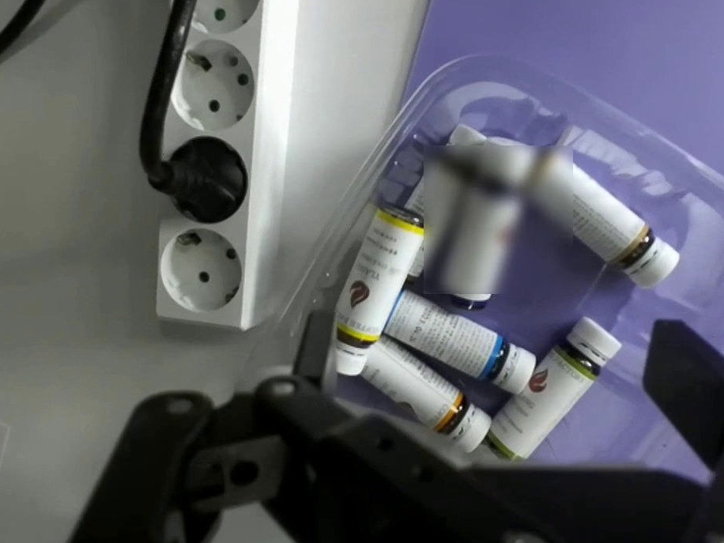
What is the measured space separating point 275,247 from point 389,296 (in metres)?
0.077

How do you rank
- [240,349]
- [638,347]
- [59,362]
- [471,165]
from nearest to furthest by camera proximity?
[471,165]
[638,347]
[240,349]
[59,362]

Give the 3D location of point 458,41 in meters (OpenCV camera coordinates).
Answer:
(0.046, -0.111, 0.277)

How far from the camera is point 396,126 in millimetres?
273

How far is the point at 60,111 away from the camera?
32.1cm

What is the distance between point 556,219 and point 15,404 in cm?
32.7

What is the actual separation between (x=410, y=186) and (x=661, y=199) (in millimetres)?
118

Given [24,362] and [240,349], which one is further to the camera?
[24,362]

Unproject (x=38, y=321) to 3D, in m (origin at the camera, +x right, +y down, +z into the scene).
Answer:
(-0.186, 0.029, 0.343)

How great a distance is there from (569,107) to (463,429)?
16.3cm

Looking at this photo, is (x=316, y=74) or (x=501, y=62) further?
(x=316, y=74)

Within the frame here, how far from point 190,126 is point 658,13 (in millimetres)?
219

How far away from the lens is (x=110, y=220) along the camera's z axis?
0.325 m

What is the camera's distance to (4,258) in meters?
0.341

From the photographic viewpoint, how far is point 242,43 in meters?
0.259

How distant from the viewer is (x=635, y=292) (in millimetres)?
278

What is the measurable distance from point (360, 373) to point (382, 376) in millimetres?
12

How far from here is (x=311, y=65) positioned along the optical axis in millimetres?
293

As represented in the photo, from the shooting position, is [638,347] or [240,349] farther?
[240,349]

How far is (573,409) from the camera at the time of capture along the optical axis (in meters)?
0.281

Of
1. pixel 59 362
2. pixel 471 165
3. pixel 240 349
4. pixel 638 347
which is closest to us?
pixel 471 165

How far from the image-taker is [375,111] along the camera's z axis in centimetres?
29.0

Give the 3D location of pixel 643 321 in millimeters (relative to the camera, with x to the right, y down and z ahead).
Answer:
(138, 24, 279)
